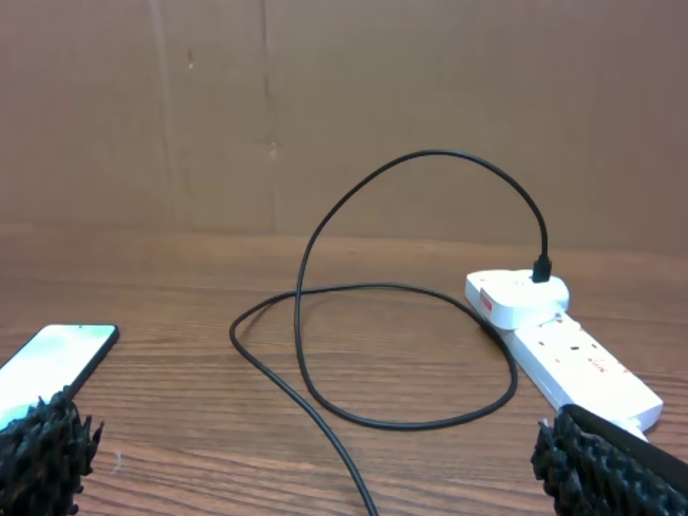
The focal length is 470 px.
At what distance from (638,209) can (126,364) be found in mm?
598

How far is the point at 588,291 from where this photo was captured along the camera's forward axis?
50.1 centimetres

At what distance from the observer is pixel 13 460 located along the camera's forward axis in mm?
69

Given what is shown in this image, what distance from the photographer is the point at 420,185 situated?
59.9 centimetres

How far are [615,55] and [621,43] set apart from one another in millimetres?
12

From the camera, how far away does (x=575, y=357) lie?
1.174 feet

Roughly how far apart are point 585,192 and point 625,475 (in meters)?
0.574

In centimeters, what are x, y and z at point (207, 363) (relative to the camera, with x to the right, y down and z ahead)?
(-11.8, 9.1, 39.6)

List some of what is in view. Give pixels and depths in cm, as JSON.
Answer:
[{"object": "brown board wall", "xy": [301, 99], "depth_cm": 57.4}]

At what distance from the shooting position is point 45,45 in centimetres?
58.3

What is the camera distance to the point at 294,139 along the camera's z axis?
59.5 cm

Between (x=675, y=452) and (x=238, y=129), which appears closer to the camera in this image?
(x=675, y=452)

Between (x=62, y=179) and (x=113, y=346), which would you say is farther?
(x=62, y=179)

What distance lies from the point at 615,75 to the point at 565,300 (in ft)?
0.969

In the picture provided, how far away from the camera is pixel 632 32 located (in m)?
0.505

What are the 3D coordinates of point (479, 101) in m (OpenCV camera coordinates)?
(0.159, -0.184, 0.551)

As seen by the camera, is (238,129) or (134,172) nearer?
(238,129)

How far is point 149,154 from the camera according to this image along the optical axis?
2.053 ft
